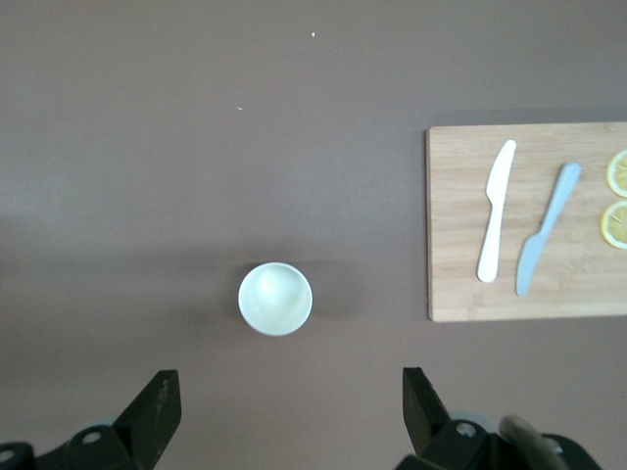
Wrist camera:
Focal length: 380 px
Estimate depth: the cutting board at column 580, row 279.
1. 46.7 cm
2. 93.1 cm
1. 46.7 cm
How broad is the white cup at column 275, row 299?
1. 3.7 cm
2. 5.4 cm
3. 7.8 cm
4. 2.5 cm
3. 7.8 cm
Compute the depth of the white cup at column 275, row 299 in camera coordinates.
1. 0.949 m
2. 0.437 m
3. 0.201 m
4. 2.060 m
2. 0.437 m
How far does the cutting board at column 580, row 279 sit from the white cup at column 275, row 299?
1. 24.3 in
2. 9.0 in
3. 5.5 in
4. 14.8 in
4. 14.8 in
